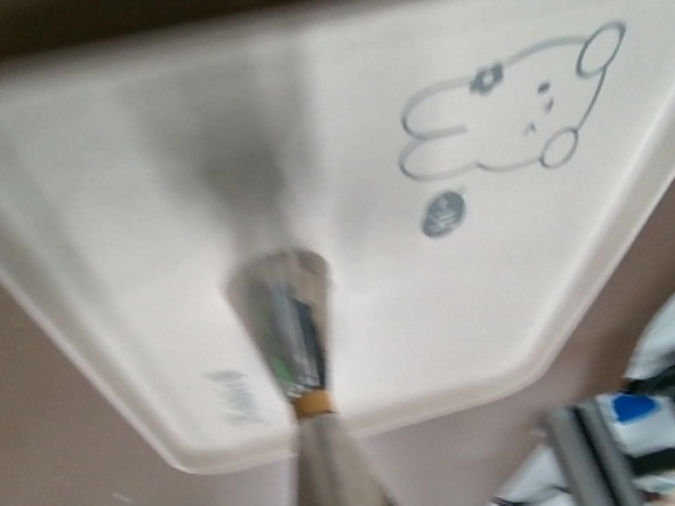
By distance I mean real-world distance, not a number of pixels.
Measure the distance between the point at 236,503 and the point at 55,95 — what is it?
43.3 centimetres

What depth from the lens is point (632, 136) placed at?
0.769ft

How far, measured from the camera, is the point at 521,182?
24.0 centimetres

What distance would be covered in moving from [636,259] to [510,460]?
378 millimetres

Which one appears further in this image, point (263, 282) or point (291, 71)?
point (263, 282)

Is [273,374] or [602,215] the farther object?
[602,215]

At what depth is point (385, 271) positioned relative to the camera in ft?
0.88

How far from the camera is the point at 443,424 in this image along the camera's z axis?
0.48 metres

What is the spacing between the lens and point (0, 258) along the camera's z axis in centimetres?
18.8

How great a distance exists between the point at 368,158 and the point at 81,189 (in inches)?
3.32

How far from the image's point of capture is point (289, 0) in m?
0.16

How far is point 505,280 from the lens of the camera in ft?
0.99

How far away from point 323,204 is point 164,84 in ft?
0.24

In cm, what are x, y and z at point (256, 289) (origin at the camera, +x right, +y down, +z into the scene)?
(-3.0, 1.4, 24.8)

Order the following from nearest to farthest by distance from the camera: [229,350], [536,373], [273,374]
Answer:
[273,374], [229,350], [536,373]

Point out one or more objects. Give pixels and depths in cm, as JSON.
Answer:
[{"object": "spatula", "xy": [294, 337], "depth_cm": 23.4}, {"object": "tray", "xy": [76, 210], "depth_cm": 19.1}]

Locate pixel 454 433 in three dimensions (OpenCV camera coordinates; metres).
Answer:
(0.089, 0.138, 0.502)

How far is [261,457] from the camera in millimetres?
405
